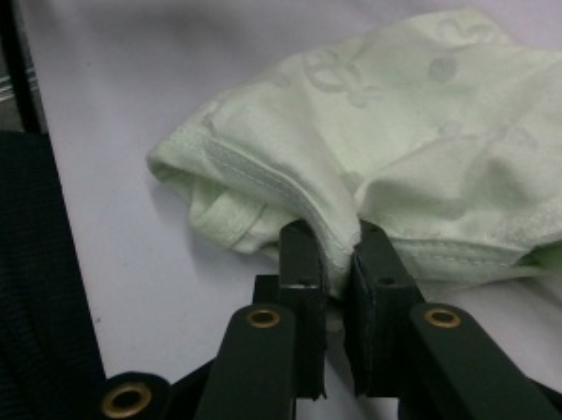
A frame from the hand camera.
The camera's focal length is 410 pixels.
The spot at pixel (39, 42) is 0.00 metres above the table.
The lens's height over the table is 0.11 metres.
